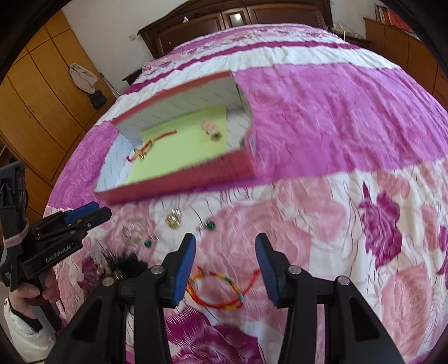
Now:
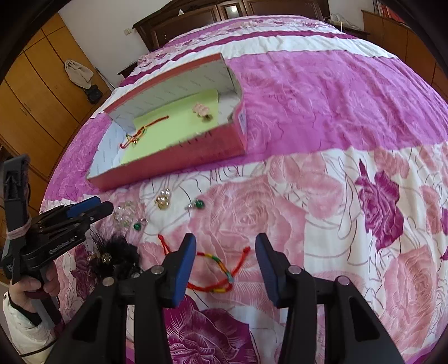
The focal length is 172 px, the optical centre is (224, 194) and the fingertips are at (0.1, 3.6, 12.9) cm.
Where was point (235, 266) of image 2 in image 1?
[246, 286]
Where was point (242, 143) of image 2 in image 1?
[252, 166]
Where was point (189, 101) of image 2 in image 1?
[197, 116]
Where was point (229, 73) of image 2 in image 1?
[238, 91]
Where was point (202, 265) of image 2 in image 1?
[214, 284]
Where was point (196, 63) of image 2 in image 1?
[206, 80]
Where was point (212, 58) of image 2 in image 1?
[222, 75]
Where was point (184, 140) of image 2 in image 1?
[196, 164]
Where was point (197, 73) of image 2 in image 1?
[206, 90]
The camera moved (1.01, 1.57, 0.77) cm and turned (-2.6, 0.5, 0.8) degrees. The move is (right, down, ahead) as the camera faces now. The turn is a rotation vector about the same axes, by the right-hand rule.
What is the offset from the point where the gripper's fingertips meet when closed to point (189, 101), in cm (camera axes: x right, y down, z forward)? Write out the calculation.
Same point in image 1: (197, 116)
Lens distortion: too large to triangulate
Estimated depth ≈ 28.0 cm
Right of the camera ≈ -6.4 cm
Down from the camera ≈ -17.2 cm
Offset = (right, down, depth) - fingertips = (-6.4, -17.2, 28.0) - (0.1, 3.6, 12.9) = (-6.5, -20.8, 15.1) cm
Would closing now pinch that exact spot? no
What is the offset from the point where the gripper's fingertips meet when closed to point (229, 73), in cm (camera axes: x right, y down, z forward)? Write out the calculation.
Same point in image 1: (238, 91)
Lens distortion: too large to triangulate
Estimated depth ≈ 23.2 cm
Right of the camera ≈ 0.8 cm
Down from the camera ≈ -19.9 cm
Offset = (right, down, depth) - fingertips = (0.8, -19.9, 23.2) - (0.1, 3.6, 12.9) = (0.7, -23.5, 10.3) cm
Would closing now pinch that exact spot? no
